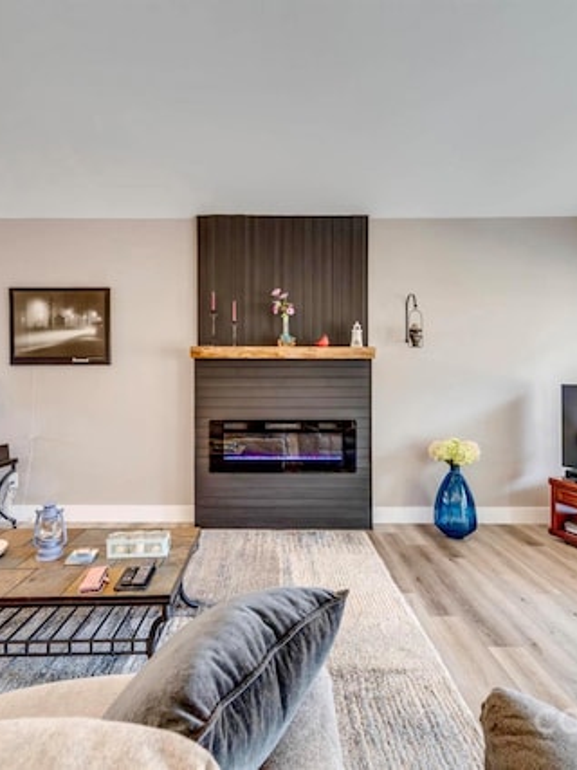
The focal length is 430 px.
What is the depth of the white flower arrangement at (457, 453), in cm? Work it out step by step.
Edges: (428, 446), (480, 456)
Real size across the line of sight: about 40.3 cm
Apparent size = sqrt((480 - 428)^2 + (456 - 446)^2) = 53 px
Depth = focal length * real size / apparent size = 430 * 40.3 / 53 = 327.0 cm
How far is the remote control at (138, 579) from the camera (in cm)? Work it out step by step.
Edges: (115, 591), (156, 564)
Real size across the line of sight: about 18.8 cm
Apparent size = sqrt((156 - 115)^2 + (591 - 564)^2) = 49 px
Depth = focal length * real size / apparent size = 430 * 18.8 / 49 = 165.0 cm
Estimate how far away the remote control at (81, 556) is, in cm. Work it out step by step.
Edges: (66, 557), (97, 557)
Real size across the line of sight: about 13.4 cm
Apparent size = 97 - 66 = 31 px
Depth = focal length * real size / apparent size = 430 * 13.4 / 31 = 185.9 cm
